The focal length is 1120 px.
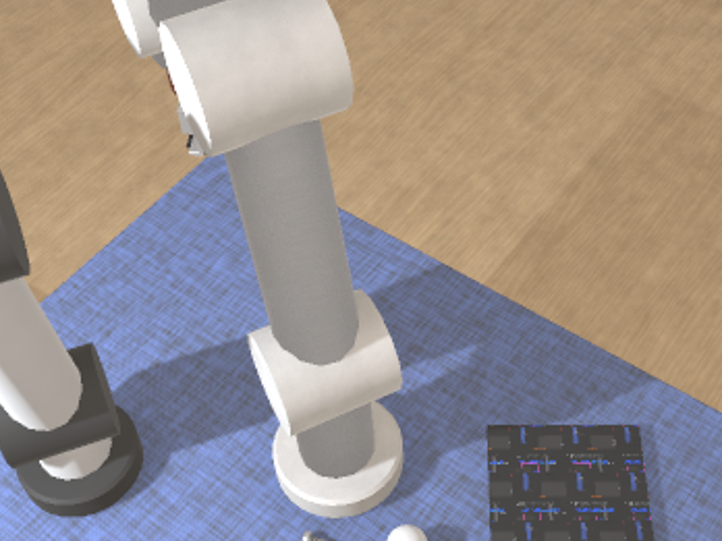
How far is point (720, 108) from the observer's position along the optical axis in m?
2.771

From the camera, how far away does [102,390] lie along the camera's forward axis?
1059mm

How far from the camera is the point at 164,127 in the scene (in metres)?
2.844

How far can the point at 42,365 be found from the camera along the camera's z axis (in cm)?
94.1

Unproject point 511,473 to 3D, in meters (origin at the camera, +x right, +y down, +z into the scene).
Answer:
(0.153, 0.207, 1.135)

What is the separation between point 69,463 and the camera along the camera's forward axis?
3.652 ft

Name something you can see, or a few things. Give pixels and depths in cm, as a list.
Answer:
- book (571,537): 108.7 cm

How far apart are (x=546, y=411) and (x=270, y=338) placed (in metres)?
0.357

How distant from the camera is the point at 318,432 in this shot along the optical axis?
1052 millimetres

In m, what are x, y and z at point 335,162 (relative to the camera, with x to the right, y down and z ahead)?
(-0.062, -0.261, 2.732)

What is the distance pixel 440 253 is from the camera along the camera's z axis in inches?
99.69

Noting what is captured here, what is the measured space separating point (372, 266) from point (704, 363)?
3.983 feet

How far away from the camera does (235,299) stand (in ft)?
4.305
